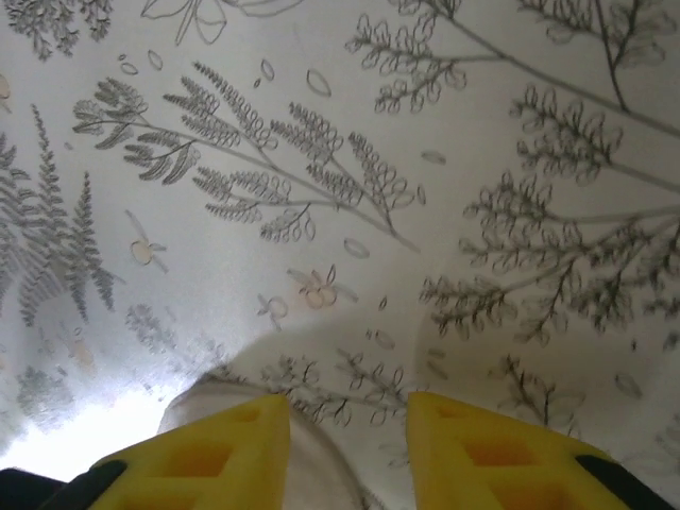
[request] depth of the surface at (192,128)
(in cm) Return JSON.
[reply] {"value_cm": 10.7}
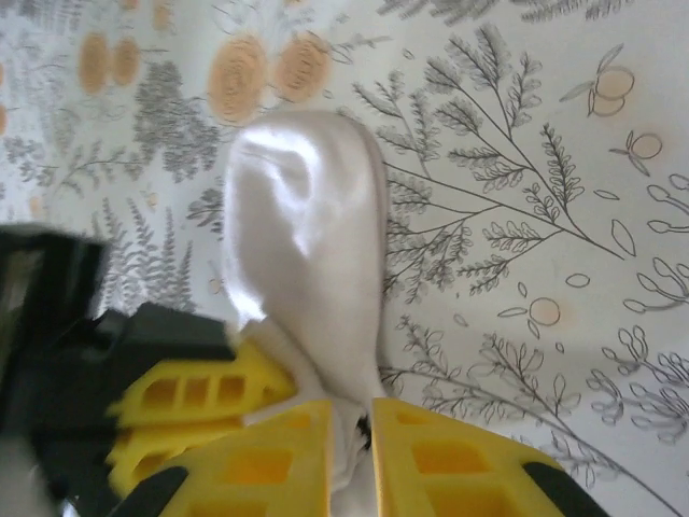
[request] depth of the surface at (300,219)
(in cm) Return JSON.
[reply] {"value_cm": 17.3}
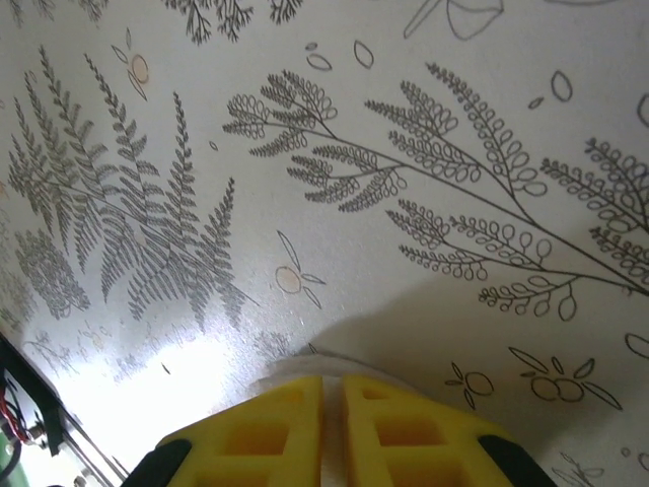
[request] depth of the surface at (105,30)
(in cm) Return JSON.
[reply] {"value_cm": 11.5}
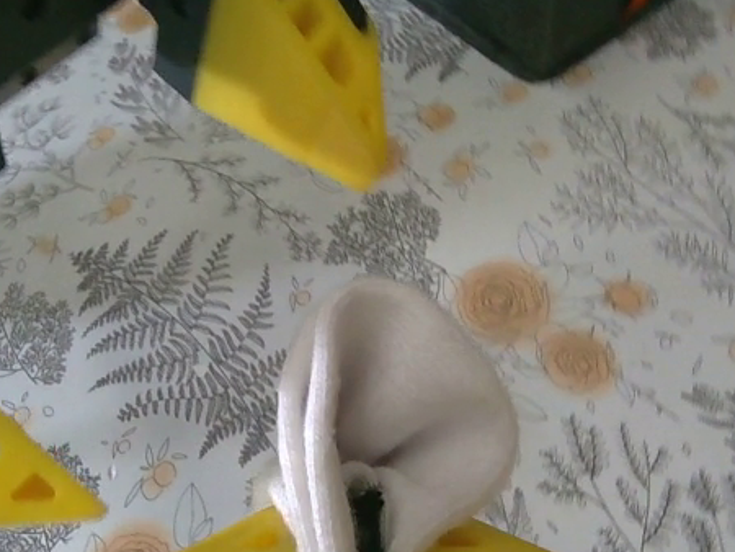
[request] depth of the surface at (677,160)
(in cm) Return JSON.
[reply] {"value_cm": 31.3}
